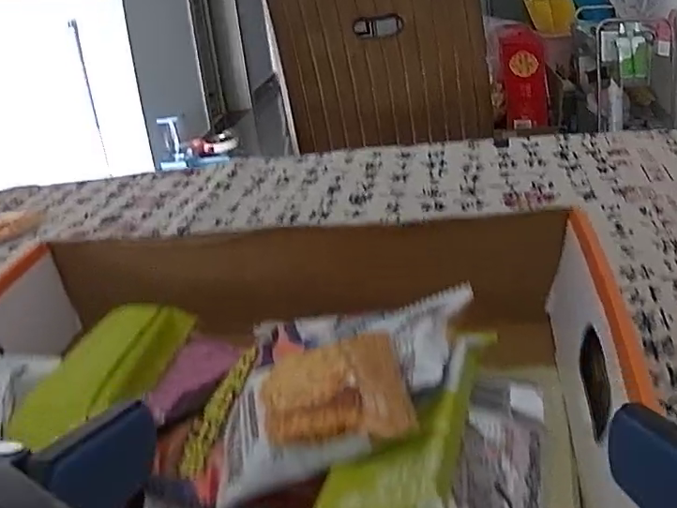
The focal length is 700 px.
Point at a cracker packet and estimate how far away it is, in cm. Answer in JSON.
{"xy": [306, 415], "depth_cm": 24.3}
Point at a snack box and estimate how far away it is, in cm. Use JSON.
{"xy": [540, 276], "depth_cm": 38.3}
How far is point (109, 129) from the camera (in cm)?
279.9
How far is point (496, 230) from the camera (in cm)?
37.2
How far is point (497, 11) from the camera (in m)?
2.95
